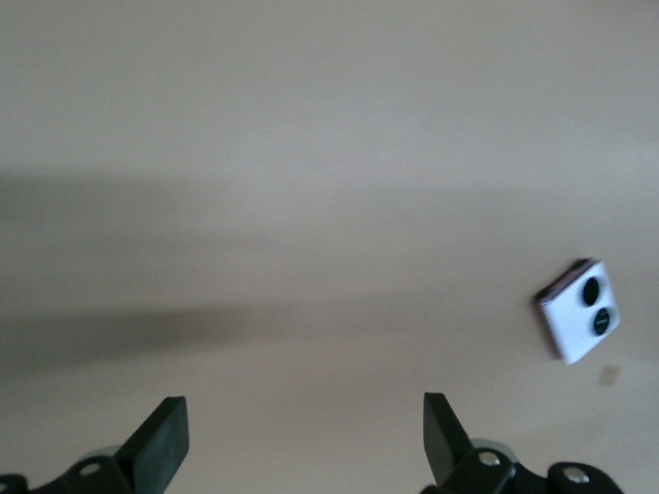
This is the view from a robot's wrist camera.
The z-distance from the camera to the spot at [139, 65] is twenty-four centimetres.
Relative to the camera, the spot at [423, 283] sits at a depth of thirty-four centimetres.
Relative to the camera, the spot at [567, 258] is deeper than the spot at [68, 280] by fifteen centimetres.
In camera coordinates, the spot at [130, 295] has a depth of twenty-six centimetres.
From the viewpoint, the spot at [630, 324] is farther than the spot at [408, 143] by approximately fourteen centimetres.
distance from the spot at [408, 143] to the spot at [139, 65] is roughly nineteen centimetres
